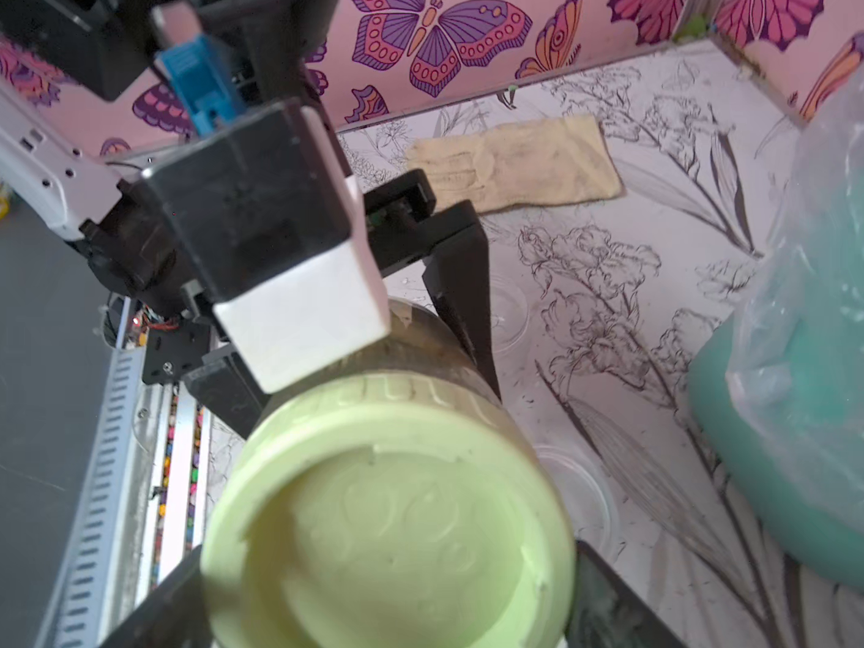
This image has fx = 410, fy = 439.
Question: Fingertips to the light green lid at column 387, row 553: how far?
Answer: around 7 mm

